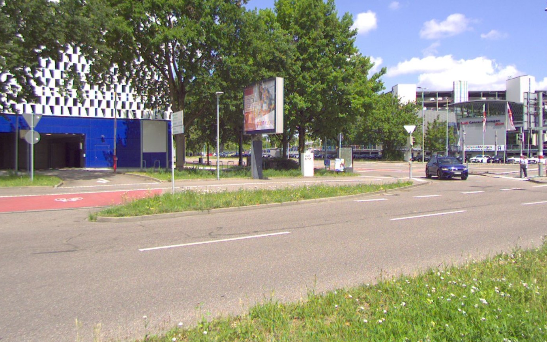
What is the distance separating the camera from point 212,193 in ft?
42.2

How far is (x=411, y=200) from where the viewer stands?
41.4ft

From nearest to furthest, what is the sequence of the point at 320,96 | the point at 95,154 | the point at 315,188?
the point at 315,188 < the point at 320,96 < the point at 95,154

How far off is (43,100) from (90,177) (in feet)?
53.0

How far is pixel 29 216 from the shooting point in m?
9.76

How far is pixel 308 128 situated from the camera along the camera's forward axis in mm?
34697

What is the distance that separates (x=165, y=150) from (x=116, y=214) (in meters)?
23.3

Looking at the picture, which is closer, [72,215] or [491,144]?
[72,215]

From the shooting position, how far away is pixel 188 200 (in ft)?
36.4

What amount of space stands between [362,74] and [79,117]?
83.9 feet

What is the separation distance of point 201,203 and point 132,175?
43.3 ft

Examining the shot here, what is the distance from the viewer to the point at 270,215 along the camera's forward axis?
9569 mm

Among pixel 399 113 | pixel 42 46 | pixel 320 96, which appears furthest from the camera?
pixel 399 113

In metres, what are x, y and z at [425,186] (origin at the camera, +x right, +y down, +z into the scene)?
(6.96, 0.69, 18.20)

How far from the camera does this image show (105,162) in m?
36.0

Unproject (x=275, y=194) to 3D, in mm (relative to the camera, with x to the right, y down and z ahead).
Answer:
(62, 725, 12518)

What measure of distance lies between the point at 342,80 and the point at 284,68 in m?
5.12

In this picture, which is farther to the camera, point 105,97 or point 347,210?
point 105,97

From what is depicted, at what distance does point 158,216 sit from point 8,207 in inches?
202

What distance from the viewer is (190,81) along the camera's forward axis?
80.3ft

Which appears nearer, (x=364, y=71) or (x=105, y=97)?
(x=364, y=71)

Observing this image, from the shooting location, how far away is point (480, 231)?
7558 millimetres

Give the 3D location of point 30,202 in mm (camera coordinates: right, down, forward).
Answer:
(-7738, 958, 12163)
